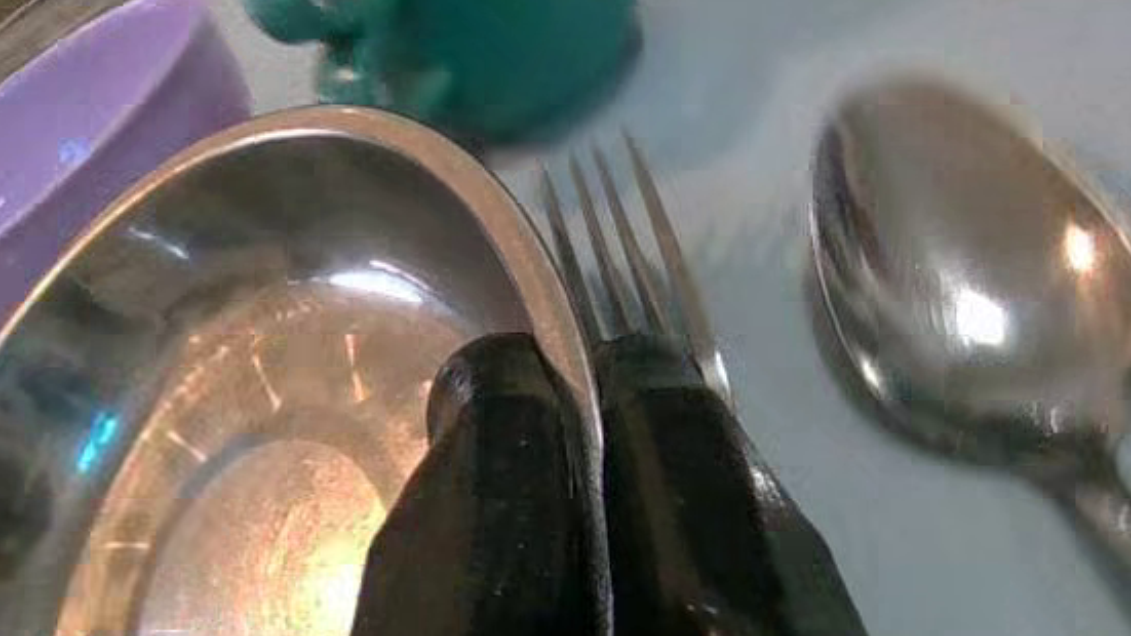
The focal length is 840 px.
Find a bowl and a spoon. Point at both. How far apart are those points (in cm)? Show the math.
Bowl: at (40, 138), depth ≈ 27.0 cm
Spoon: at (980, 282), depth ≈ 11.0 cm
Offset across the image ≈ 21.7 cm
Depth offset = 27.0 − 11.0 = 16.0 cm
Total distance = √(offset across the image² + depth offset²) = √(21.7² + 16.0²) = 27.0 cm
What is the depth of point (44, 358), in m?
0.168
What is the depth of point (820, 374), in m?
0.131
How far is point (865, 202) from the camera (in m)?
0.125
